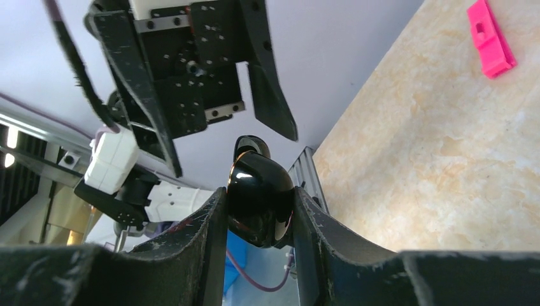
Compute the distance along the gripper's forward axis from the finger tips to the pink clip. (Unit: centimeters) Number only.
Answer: 26.9
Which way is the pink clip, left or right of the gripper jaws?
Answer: right
